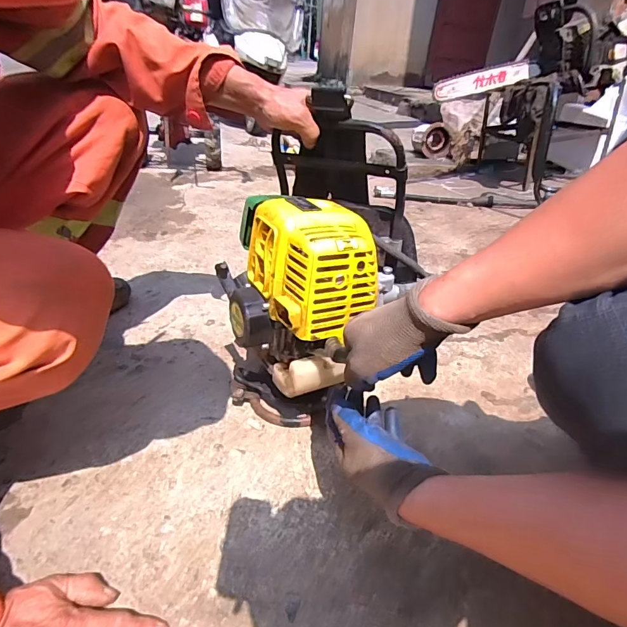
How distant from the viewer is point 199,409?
2.086 ft

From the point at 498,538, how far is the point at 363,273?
29.6cm

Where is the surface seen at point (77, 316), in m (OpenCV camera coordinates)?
(-0.186, 0.003, 0.332)

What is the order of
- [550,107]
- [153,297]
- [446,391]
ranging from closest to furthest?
[446,391] < [153,297] < [550,107]

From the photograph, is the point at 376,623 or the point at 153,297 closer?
the point at 376,623

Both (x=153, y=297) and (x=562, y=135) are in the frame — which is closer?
(x=153, y=297)

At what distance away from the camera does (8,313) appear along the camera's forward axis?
0.31 m

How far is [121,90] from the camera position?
57.6 cm

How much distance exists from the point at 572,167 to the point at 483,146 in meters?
0.41

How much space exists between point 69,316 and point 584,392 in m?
0.36

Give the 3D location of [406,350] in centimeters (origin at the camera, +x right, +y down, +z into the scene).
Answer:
(7.8, 3.1, 33.8)

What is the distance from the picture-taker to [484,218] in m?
1.44

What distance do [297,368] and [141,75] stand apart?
0.43 m

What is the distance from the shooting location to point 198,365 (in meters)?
0.73

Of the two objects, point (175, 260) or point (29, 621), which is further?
point (175, 260)

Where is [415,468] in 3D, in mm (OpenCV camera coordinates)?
(92, 139, 359)

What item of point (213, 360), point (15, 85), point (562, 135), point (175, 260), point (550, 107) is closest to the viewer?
point (15, 85)

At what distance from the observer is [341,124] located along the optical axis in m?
0.55

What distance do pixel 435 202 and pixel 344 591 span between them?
1.47m

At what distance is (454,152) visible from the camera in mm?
2021

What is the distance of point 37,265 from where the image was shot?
0.33 metres

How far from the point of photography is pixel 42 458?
55.6 cm

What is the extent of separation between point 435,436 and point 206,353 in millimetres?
423
